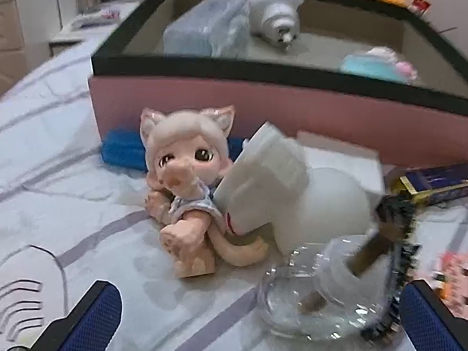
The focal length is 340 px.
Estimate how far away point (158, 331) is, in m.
0.12
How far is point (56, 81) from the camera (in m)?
0.23
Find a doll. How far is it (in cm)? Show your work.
Position in the image: (184, 143)
Opposite edges: (178, 111), (214, 260)
Size in pixels = √((214 − 178)² + (260 − 111)²) = 153 px
True size ≈ 6.8 cm
Distance = focal length × true size ÷ size in pixels = 340 × 6.8 ÷ 153 = 15.1 cm
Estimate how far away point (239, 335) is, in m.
0.12
